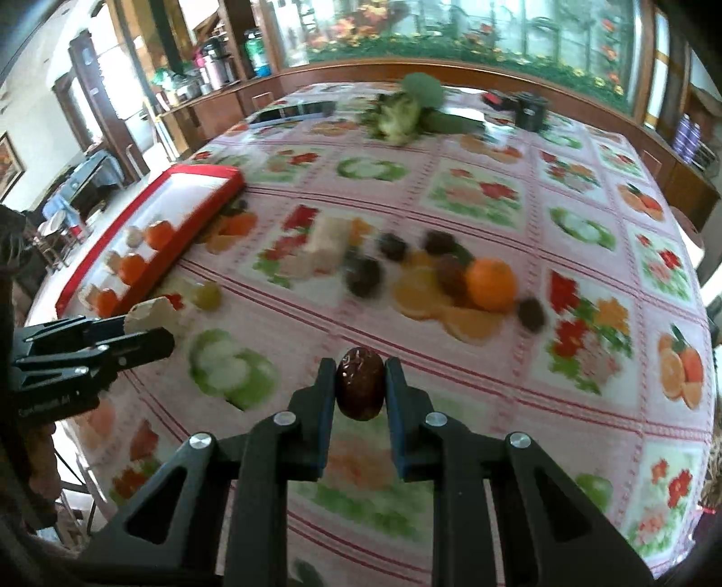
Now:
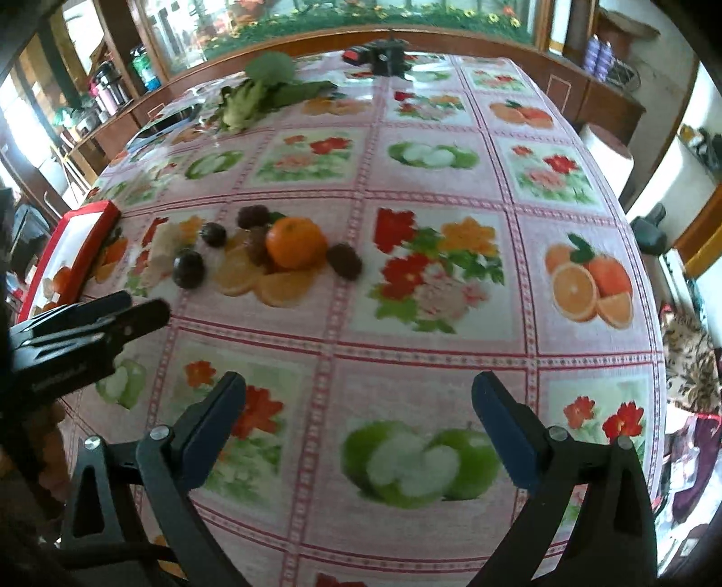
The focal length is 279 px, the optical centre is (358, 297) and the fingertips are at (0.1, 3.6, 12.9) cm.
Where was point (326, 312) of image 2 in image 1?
[510, 358]
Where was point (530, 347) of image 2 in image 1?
[642, 414]
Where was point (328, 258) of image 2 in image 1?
[520, 308]
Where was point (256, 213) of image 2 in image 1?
[444, 240]
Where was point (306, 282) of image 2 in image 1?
[494, 325]
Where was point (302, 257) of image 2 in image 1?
[497, 301]
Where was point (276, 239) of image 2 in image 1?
[483, 278]
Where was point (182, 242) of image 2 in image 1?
[350, 243]
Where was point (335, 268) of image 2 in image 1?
[521, 318]
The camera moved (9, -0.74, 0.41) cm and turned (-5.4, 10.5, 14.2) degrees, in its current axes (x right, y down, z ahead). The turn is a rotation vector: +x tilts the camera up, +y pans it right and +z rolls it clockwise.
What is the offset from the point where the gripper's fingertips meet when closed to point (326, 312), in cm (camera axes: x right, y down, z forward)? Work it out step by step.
In image 1: (510, 358)
Lens distortion: too large to triangulate
Depth by eye ≈ 16.6 cm
Right of the camera = (x - centre x) * depth / focal length = (326 - 358) * 16.6 / 279 = -1.9 cm
Down from the camera = (y - centre y) * depth / focal length = (312 - 297) * 16.6 / 279 = 0.9 cm
From the fingertips = (right, down, depth) - fingertips = (-1.9, 0.9, 16.6) - (0.1, 3.6, 12.9) = (-2.0, -2.7, 3.7) cm
Between the fingers? no
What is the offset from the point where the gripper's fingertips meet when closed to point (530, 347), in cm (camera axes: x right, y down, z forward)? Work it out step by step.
In image 1: (642, 414)
Lens distortion: too large to triangulate
Depth by eye ≈ 13.9 cm
Right of the camera ≈ 10.1 cm
Down from the camera ≈ 2.9 cm
From the fingertips = (right, down, depth) - fingertips = (10.1, 2.9, 13.9) - (0.1, 3.6, 12.9) = (10.0, -0.7, 1.0) cm
Between the fingers? no
